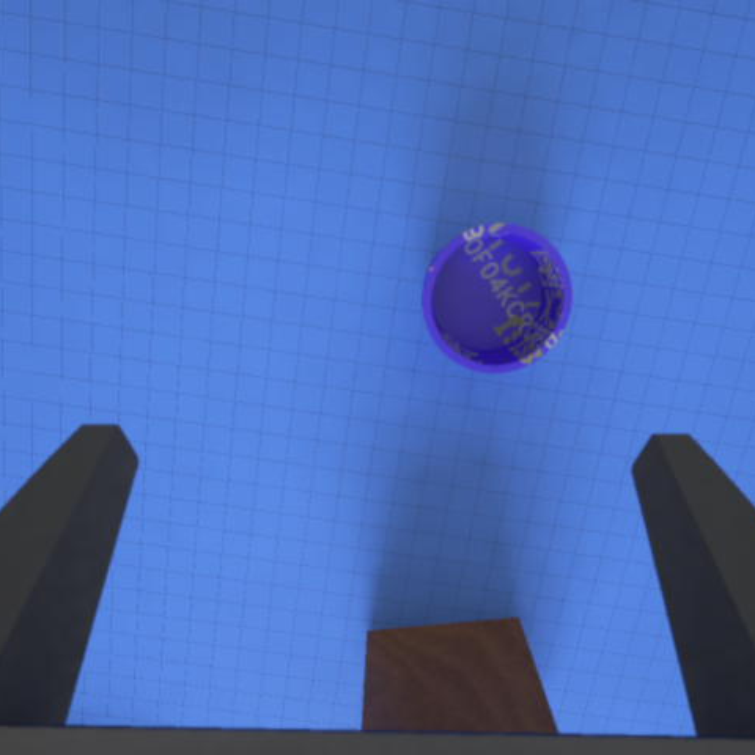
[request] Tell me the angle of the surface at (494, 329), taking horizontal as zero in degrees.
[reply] roughly 0°
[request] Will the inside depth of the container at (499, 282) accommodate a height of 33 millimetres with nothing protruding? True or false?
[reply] false
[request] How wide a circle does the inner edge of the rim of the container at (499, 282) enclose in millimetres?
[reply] roughly 33 millimetres
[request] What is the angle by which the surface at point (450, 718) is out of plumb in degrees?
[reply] roughly 0°
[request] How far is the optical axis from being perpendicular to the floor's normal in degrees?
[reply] roughly 76°
